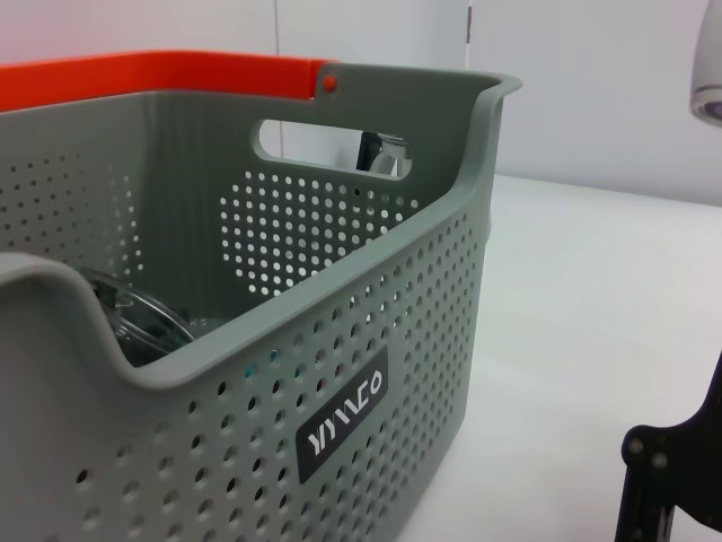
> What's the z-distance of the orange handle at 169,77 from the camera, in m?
0.438
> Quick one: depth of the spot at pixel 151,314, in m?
0.370
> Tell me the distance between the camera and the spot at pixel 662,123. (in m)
0.829
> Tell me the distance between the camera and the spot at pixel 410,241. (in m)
0.234
